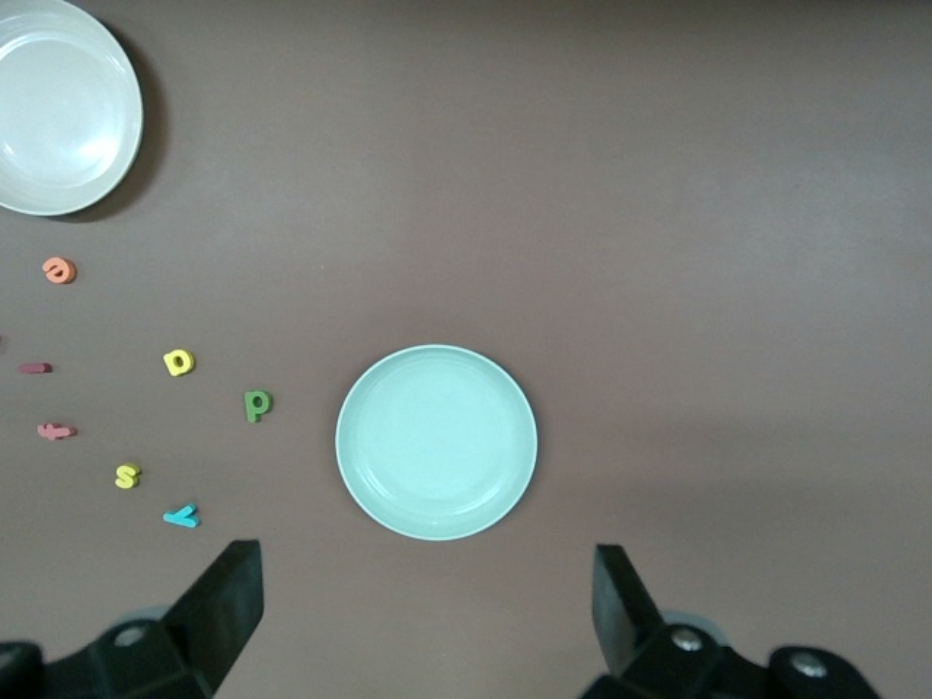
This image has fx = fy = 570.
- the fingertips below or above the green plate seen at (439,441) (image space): Below.
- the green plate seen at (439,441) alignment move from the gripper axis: Left: 1 inch, then down: 3 inches.
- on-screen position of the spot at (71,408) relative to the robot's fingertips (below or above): Above.
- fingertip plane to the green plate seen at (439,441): 16 inches.
